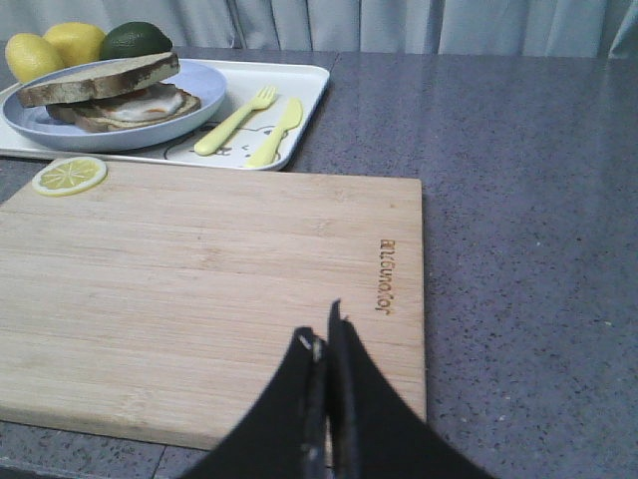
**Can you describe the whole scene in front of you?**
A light wooden board lies on a dark speckled counter, with a lemon slice at its far left corner and my dark gripper in front of it. Behind it is a white tray with a sandwich on a light blue plate and a pale yellow fork and knife. Yellow fruits and a dark green one sit at the back left, and pale blue panels run along the back.

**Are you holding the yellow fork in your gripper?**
No, the fork is lying on the white tray.

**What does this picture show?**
It shows a wooden board on a dark speckled countertop, with a plate holding a sandwich, a yellow fork and a yellow knife on a white tray behind it.

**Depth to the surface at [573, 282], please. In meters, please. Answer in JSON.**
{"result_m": 0.331}

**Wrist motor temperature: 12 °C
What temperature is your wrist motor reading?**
12 °C

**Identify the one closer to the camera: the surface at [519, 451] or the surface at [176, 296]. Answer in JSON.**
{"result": "surface at [519, 451]"}

